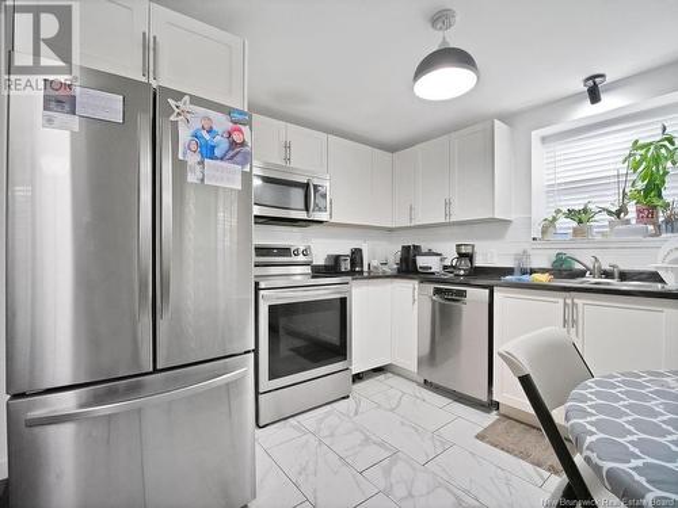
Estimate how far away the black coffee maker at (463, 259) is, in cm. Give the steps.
Edge pixels: (463, 243), (463, 275)
Actual span ≈ 29.0 cm
Apparent span = 275 − 243 = 32 px
Focal length ≈ 300 px
Distance from the camera = focal length × actual span ÷ apparent span = 300 × 29.0 ÷ 32 = 271.9 cm
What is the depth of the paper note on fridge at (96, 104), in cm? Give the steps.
Edge pixels: (75, 100), (124, 109)
Actual span ≈ 17.2 cm
Apparent span = √((124 − 75)² + (109 − 100)²) = 50 px
Distance from the camera = focal length × actual span ÷ apparent span = 300 × 17.2 ÷ 50 = 103.2 cm
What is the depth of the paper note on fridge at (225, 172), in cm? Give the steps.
Edge pixels: (203, 171), (241, 177)
Actual span ≈ 16.4 cm
Apparent span = √((241 − 203)² + (177 − 171)²) = 38 px
Distance from the camera = focal length × actual span ÷ apparent span = 300 × 16.4 ÷ 38 = 129.5 cm
